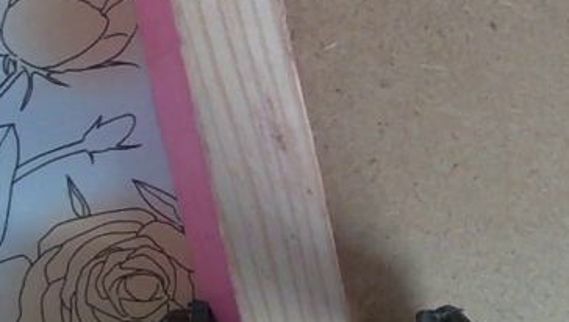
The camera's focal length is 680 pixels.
The picture puts the spot at x=365, y=257 at a depth of 0.107 meters.
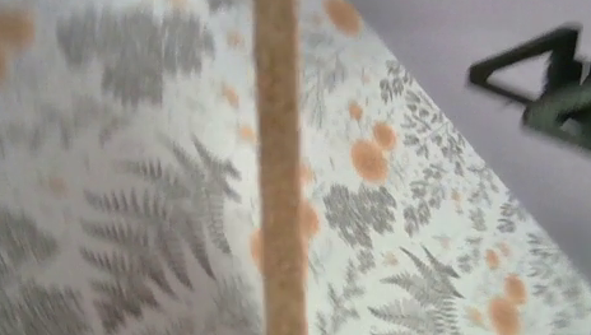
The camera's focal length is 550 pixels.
The picture puts the spot at x=488, y=198 at a depth of 0.590 meters.
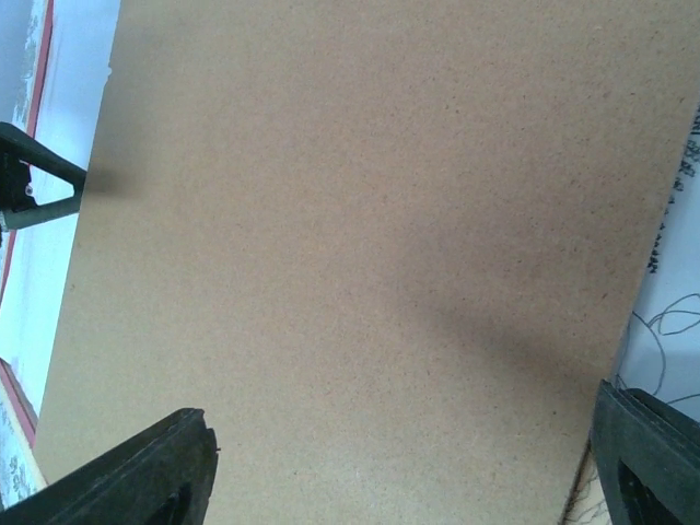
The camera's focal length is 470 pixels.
The picture puts the spot at x=412, y=444 at a depth of 0.122 meters.
